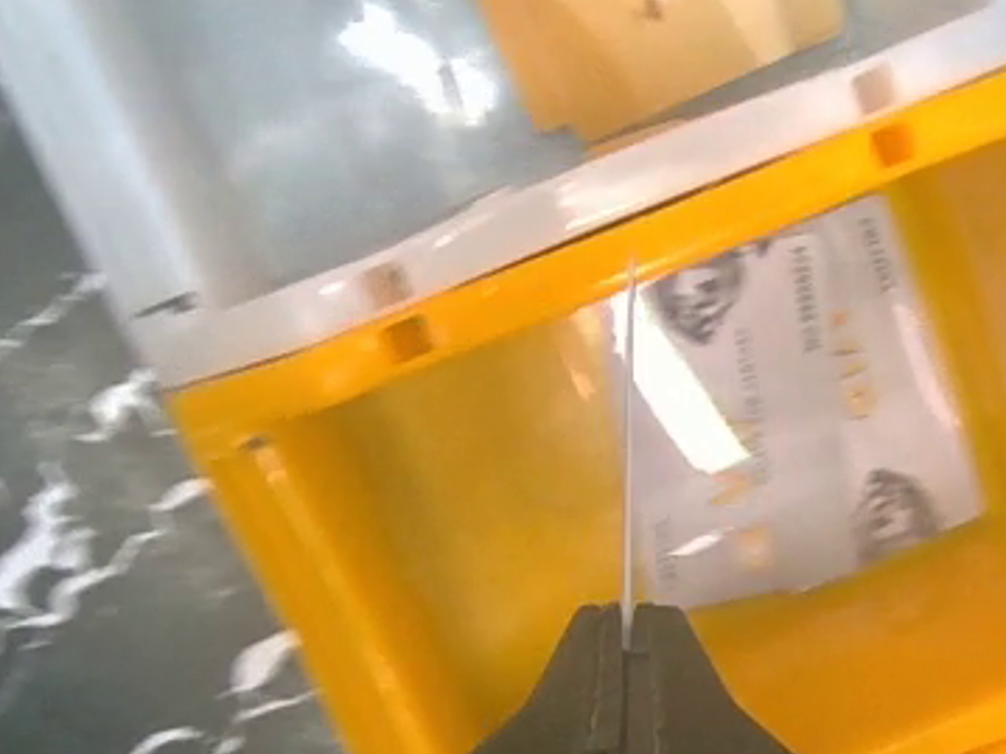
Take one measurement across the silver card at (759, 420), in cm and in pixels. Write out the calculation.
Actual size ≈ 7.7 cm
Edges: (634, 463), (933, 361)
Size in the image = √((933 − 634)² + (463 − 361)²) = 316 px
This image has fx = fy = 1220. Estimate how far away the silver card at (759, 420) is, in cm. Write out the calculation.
Distance = focal length × actual size ÷ size in the image = 1220 × 7.7 ÷ 316 = 29.7 cm
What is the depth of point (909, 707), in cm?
24.6
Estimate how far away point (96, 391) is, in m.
0.276
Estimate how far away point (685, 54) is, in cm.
26.9
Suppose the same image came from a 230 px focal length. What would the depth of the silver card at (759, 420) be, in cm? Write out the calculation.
Distance = focal length × actual size ÷ size in the image = 230 × 7.7 ÷ 316 = 5.6 cm
